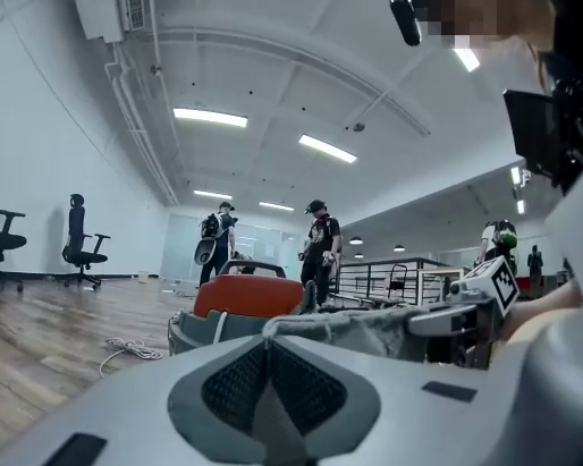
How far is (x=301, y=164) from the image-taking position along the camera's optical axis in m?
5.14

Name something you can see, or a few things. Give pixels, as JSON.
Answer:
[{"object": "cloth", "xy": [358, 327]}]

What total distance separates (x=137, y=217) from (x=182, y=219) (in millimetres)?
2224

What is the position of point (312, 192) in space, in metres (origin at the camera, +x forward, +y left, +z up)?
(6.567, -0.813, 1.567)

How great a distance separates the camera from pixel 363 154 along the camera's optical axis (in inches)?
170.33

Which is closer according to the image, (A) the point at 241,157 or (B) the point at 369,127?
(B) the point at 369,127

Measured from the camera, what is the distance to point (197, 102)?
285.8 cm

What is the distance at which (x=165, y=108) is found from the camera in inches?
104.33

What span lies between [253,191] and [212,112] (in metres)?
4.33

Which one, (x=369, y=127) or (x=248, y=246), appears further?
(x=248, y=246)

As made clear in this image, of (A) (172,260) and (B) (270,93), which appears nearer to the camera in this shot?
(B) (270,93)

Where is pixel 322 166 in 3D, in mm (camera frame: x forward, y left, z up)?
(5143, -971, 2046)

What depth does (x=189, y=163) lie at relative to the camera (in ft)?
15.98

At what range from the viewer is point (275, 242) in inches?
264.87

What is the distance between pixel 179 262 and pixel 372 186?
22.126 feet

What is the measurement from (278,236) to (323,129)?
13.772ft

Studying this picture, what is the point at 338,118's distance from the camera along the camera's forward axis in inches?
134.21

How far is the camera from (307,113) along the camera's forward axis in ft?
11.04
